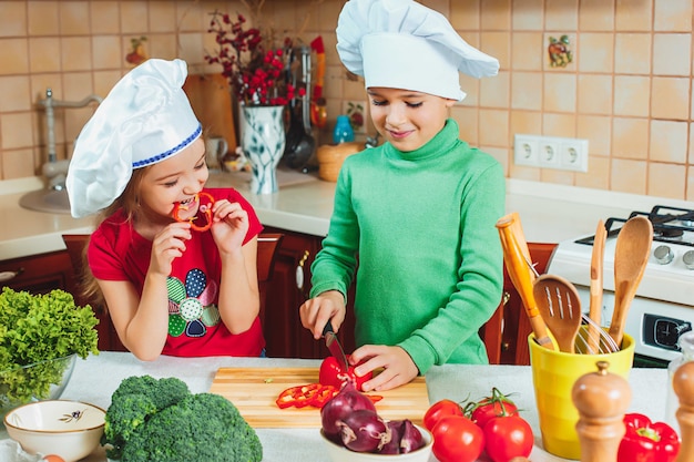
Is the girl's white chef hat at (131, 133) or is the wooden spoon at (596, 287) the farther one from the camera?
The girl's white chef hat is the more distant one.

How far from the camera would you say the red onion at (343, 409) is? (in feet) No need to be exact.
It's 6 feet away.

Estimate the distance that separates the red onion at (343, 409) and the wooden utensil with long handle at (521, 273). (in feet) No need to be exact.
approx 1 foot

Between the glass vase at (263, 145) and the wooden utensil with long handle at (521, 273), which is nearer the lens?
Closer: the wooden utensil with long handle

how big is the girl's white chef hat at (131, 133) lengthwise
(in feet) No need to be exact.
About 1 foot.

